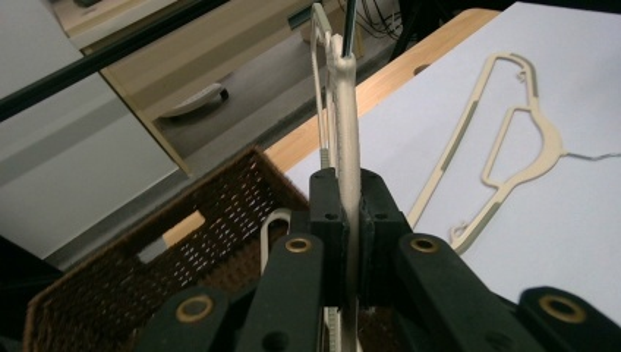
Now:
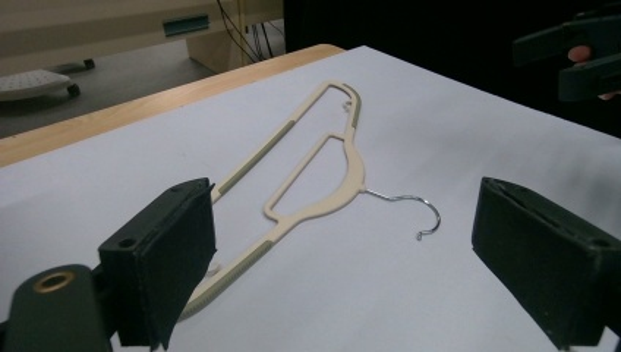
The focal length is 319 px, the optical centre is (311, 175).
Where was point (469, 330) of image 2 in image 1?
out of view
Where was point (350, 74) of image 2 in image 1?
[513, 39]
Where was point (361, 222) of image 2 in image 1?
[570, 181]
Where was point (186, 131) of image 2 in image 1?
[391, 125]
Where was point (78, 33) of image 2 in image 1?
[230, 47]
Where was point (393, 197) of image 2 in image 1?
[596, 156]
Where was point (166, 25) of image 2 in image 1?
[290, 19]
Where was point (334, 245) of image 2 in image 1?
[552, 201]
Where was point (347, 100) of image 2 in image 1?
[520, 70]
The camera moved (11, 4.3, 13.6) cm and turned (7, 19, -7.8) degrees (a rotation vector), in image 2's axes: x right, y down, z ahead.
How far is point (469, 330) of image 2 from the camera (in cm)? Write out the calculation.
In image 1: out of view, so can't triangulate
Estimated depth ~ 22.1 cm
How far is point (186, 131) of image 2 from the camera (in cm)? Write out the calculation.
In image 1: (391, 125)
Lens distortion: small
With the camera's turn undone = (391, 125) rotated by (-7, -19, 7.8) degrees = (287, 169)
Shift in x = 287 - 186 = 101 px
Pixels from centre = 287 - 311 = -24 px
Depth = (focal length * move right - pixels from centre * move ahead) / shift = (319 * 11 - (-24) * 13.6) / 101 = (3509 - (-326.4)) / 101 = 3835.4 / 101 = 38.0 cm
